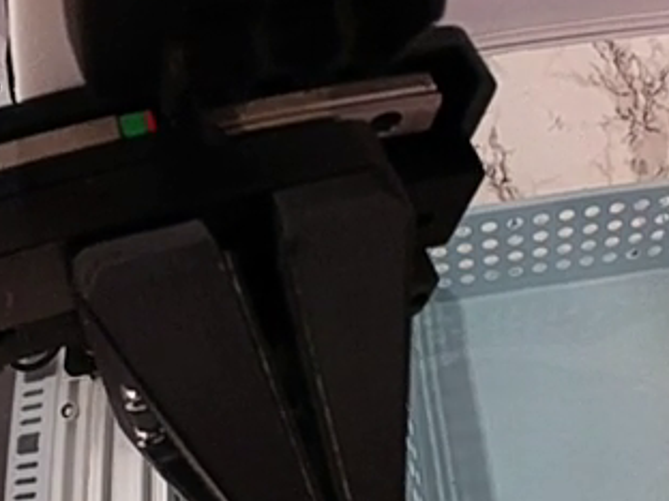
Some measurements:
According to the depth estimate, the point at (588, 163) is 50.8 cm from the camera.
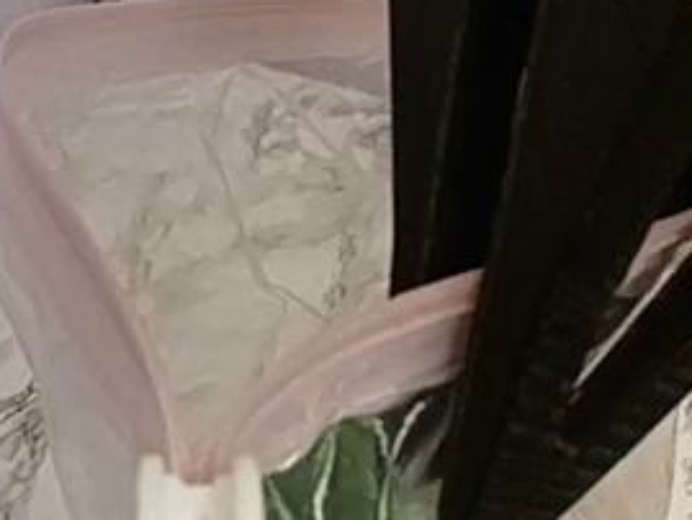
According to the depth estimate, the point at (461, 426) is 9.6 cm from the camera.
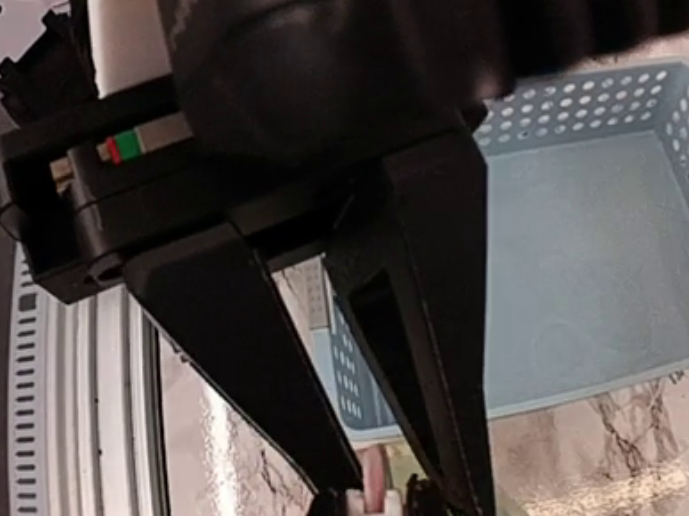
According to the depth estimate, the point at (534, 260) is 42.1 cm from the camera.
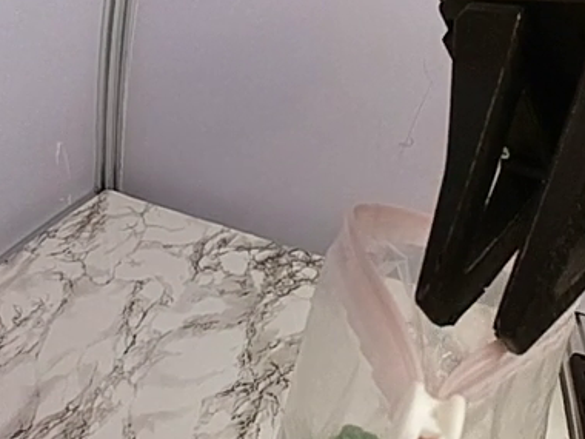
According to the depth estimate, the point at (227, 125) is 73.2 cm from the camera.
